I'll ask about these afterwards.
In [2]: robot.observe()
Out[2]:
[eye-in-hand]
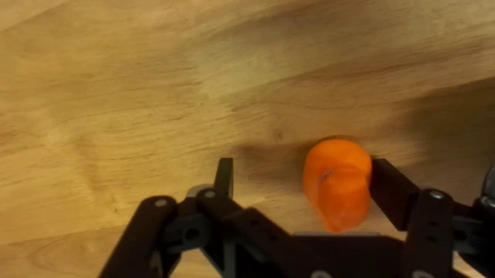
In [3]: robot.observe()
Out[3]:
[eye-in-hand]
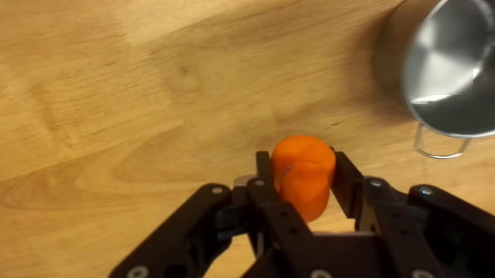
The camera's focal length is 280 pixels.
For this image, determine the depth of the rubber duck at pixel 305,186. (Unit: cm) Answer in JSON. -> {"result_cm": 13.9}
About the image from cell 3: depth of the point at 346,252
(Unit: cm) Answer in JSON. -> {"result_cm": 8.8}
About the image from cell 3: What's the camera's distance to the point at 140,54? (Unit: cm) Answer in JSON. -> {"result_cm": 23.8}
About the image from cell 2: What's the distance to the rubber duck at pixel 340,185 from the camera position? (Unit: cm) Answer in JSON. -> {"result_cm": 14.1}
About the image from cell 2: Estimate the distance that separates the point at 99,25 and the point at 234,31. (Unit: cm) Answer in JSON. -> {"result_cm": 8.0}
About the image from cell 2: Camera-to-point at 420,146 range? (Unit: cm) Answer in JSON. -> {"result_cm": 15.6}
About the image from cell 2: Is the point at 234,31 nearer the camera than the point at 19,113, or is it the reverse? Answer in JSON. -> {"result": "point at 234,31"}
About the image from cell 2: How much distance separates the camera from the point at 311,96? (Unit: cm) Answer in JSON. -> {"result_cm": 15.7}
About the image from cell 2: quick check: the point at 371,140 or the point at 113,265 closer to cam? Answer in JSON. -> {"result": "point at 113,265"}
